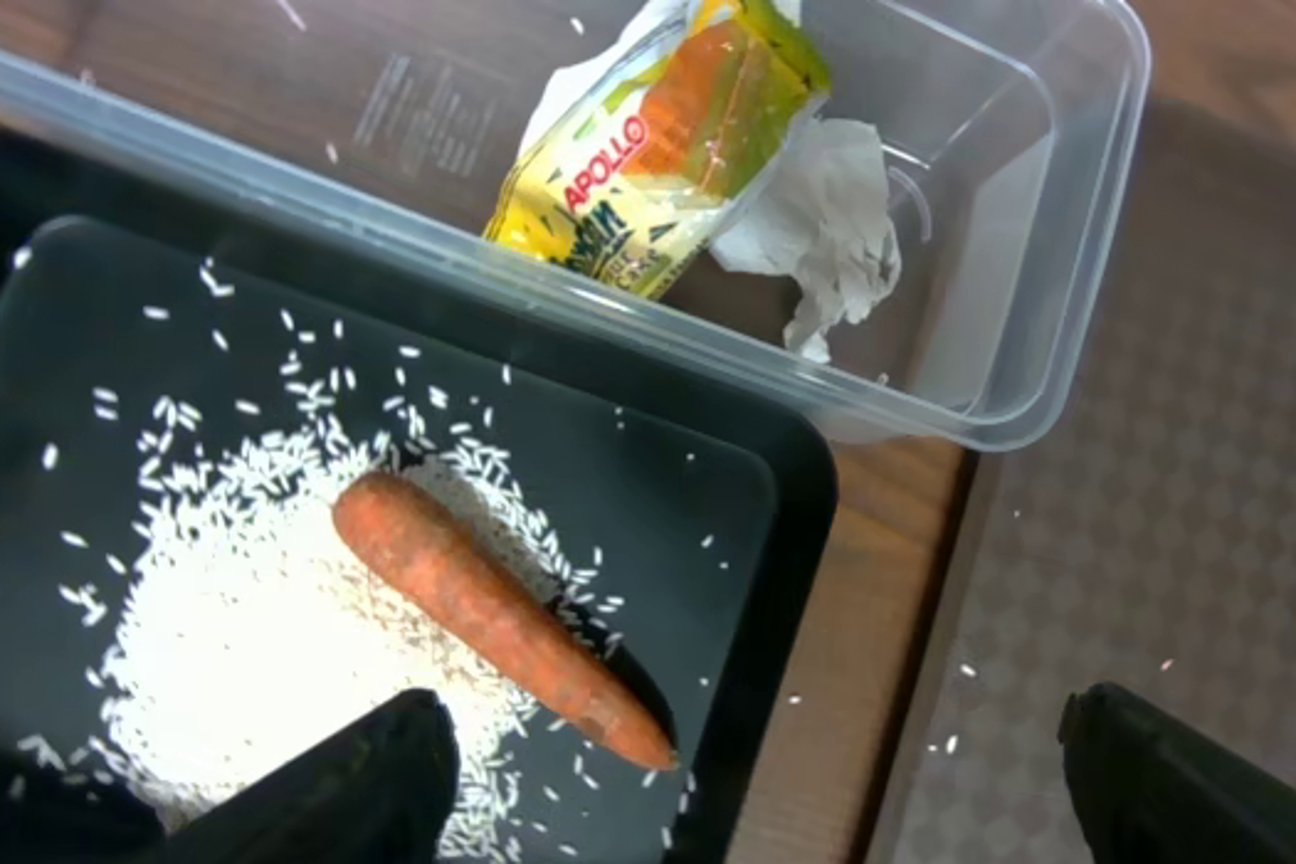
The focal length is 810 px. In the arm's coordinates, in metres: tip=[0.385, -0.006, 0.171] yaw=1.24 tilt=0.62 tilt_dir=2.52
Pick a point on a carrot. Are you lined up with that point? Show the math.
Carrot: at (398, 529)
Spot straight below the gripper: (641, 616)
Gap right in the picture ≈ -0.071 m
Gap up in the picture ≈ 0.026 m
Picture right, in the arm's axes = (cos(yaw), sin(yaw)) = (cos(1.24), sin(1.24)) = (0.325, 0.946)
Picture up, in the arm's axes = (-sin(yaw), cos(yaw)) = (-0.946, 0.325)
Move = gap right * picture right + gap up * picture up = -0.071 * (0.325, 0.946) + 0.026 * (-0.946, 0.325) = (-0.048, -0.059) m
New position = tip + move = (0.385, -0.006) + (-0.048, -0.059) = (0.337, -0.065) m
Distance to move = sqrt((-0.048)^2 + (-0.059)^2) = 0.076 m
Lined up (within 0.02 m)? 0.076 >= 0.02, so no
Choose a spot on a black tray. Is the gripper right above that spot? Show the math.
Black tray: at (119, 233)
Spot straight below the gripper: (641, 616)
Gap right in the picture ≈ -0.166 m
Gap up in the picture ≈ 0.117 m
Picture right, in the arm's axes = (cos(yaw), sin(yaw)) = (cos(1.24), sin(1.24)) = (0.325, 0.946)
Picture up, in the arm's axes = (-sin(yaw), cos(yaw)) = (-0.946, 0.325)
Move = gap right * picture right + gap up * picture up = -0.166 * (0.325, 0.946) + 0.117 * (-0.946, 0.325) = (-0.165, -0.119) m
New position = tip + move = (0.385, -0.006) + (-0.165, -0.119) = (0.220, -0.125) m
Distance to move = sqrt((-0.165)^2 + (-0.119)^2) = 0.203 m
Lined up (within 0.02 m)? 0.203 >= 0.02, so no
